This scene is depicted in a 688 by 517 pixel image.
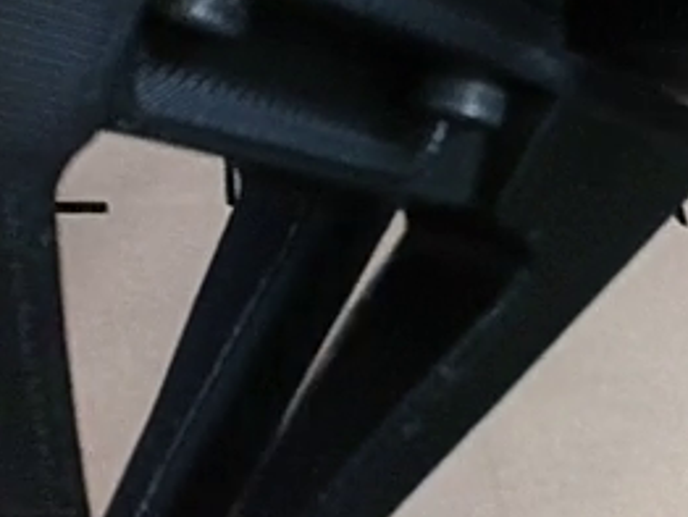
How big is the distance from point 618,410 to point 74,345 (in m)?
0.156

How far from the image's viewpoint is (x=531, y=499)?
232 millimetres

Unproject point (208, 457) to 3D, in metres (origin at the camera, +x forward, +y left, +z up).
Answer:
(0.087, 0.014, -0.019)

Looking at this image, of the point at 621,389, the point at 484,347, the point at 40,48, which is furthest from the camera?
the point at 621,389

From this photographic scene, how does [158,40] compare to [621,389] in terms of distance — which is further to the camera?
[621,389]

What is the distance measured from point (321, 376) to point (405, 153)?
0.078ft

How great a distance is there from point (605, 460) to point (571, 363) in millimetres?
33

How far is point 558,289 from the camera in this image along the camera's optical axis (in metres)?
0.071

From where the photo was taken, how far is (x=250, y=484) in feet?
0.258

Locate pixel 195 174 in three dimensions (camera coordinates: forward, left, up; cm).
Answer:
(27.4, 4.6, 2.5)

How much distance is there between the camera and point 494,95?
62mm

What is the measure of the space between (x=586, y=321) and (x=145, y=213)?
0.139m

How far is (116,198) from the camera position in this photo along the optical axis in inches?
10.31

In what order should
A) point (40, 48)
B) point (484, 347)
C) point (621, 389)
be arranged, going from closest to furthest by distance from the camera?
1. point (40, 48)
2. point (484, 347)
3. point (621, 389)

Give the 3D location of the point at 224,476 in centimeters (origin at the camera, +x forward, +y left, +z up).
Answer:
(8.7, 1.2, -2.1)

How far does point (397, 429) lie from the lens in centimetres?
7.3

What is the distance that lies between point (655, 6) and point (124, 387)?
0.193m

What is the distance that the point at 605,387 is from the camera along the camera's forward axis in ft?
0.860

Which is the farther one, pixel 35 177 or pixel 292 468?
pixel 292 468

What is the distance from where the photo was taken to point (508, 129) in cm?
6.3

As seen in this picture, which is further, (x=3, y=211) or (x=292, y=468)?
(x=292, y=468)

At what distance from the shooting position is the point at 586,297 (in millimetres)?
73
